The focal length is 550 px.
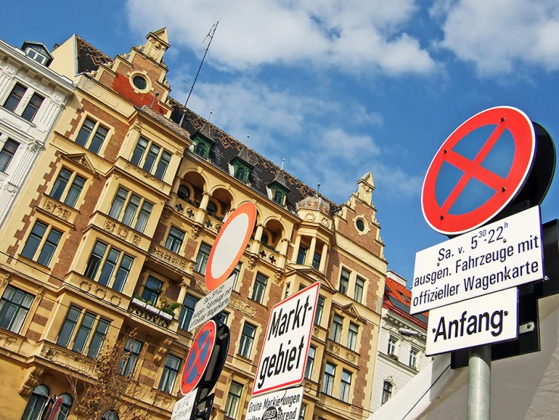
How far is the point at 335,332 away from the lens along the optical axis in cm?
3058

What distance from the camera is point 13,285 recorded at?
21.7 m

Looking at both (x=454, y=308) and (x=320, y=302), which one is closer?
(x=454, y=308)

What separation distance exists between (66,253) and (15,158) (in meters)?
4.69

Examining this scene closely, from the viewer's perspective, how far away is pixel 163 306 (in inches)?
973

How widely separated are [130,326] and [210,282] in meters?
17.4

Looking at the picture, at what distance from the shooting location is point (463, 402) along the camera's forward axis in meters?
4.54

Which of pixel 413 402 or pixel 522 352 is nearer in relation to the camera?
pixel 522 352

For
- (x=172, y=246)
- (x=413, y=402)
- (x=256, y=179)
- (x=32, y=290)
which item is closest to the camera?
(x=413, y=402)

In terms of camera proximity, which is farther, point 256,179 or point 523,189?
point 256,179

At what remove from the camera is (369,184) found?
37219 mm

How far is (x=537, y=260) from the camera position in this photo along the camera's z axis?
3.73 meters

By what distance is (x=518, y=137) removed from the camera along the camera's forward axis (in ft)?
14.5

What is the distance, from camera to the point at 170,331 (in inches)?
956

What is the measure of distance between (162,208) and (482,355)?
23429 millimetres

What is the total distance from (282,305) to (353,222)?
29498 mm

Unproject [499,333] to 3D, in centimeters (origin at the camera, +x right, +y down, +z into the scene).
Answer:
(146, 82, 365)

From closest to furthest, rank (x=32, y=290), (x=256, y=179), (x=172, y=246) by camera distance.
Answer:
(x=32, y=290), (x=172, y=246), (x=256, y=179)

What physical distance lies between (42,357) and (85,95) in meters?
12.4

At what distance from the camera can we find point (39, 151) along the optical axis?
24250 millimetres

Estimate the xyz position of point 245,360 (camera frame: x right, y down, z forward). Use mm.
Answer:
(-1641, 7322, 26797)

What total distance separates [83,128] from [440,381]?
24.5 metres

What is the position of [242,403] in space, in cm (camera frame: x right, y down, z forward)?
(-173, 912, 2594)
